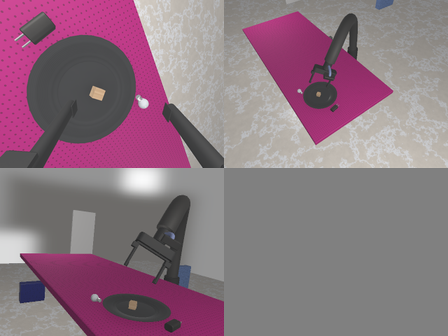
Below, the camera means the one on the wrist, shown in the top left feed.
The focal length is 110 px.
Determine the axial distance between the fingertips and the bulb near (x=142, y=102). 14.1 cm
Determine the axial distance between the fingertips and the block near (x=97, y=93). 8.8 cm
Determine the axial distance between the fingertips and the charger near (x=36, y=29). 7.4 cm
Is the block near (x=97, y=93) found on the right side of the jaws from the camera's view? Return a boolean. False
How far left/right must the TCP travel to sit in line with the bulb near (x=142, y=102)? 7.1 cm to the right
how far should the hand go to the side and up or down to be in front of the charger near (x=36, y=29) 13.1 cm to the left, then 9.0 cm up
